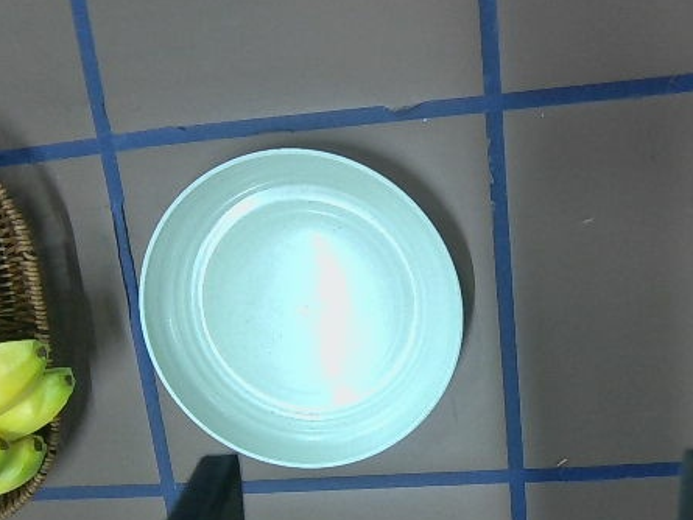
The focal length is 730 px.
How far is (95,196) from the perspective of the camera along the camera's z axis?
0.472 meters

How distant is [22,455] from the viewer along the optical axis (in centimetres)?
44.7

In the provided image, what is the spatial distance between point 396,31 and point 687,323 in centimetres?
24.2

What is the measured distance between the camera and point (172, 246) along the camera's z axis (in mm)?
450

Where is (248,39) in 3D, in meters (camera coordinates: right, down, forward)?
(-0.056, -0.128, 0.435)

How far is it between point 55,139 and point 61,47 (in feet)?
0.181

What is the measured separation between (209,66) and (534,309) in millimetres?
242

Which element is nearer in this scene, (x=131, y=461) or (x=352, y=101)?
(x=352, y=101)

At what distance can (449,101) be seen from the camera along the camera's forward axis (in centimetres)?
42.1

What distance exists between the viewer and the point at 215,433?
46.4 cm

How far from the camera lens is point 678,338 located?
0.423 meters

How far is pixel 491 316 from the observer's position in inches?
17.38

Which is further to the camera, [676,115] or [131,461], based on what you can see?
[131,461]

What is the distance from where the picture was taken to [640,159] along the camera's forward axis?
0.408 metres

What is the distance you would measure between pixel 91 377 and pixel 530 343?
0.291 m

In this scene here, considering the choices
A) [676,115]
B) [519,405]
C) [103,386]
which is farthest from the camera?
[103,386]

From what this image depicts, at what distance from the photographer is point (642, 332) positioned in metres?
0.426

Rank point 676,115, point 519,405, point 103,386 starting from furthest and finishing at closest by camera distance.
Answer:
point 103,386 → point 519,405 → point 676,115

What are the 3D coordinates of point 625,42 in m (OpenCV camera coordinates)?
(0.154, -0.121, 0.397)

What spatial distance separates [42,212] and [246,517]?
0.793 ft

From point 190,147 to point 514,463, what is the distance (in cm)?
28.4

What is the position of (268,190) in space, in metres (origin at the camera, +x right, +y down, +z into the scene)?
(-0.046, -0.041, 0.439)

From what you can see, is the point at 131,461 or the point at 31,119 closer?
the point at 31,119
